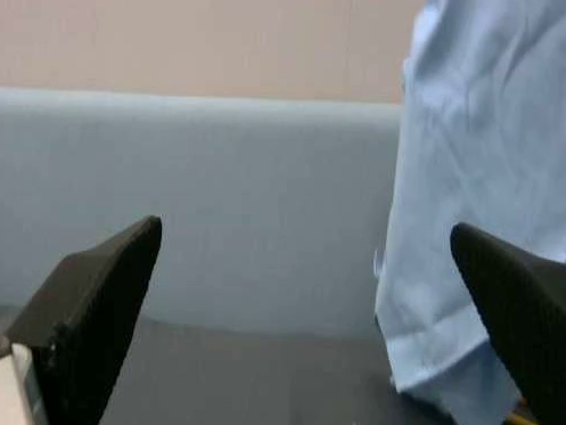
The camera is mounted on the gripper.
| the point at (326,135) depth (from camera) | 74.2 centimetres |
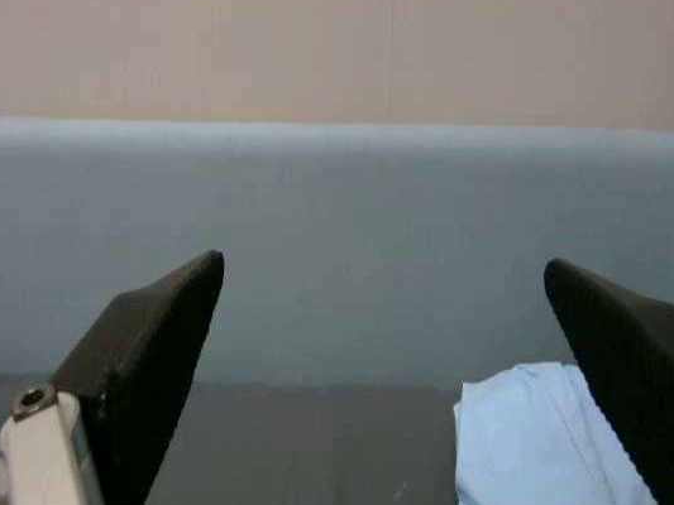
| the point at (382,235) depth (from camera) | 75.0 centimetres |
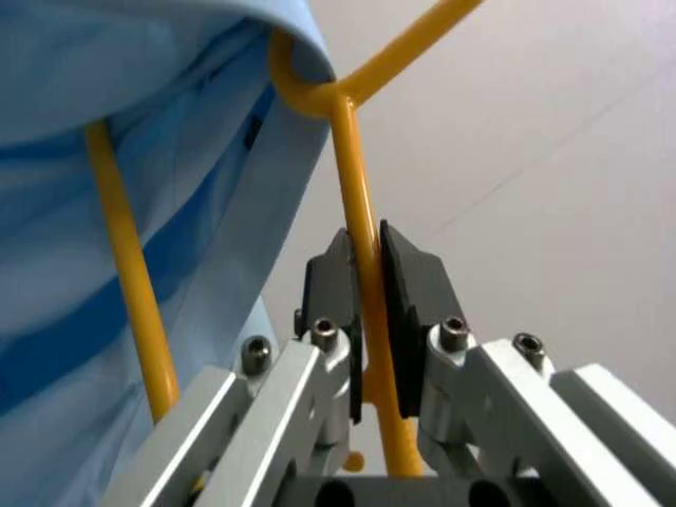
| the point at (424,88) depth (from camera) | 82.0 centimetres |
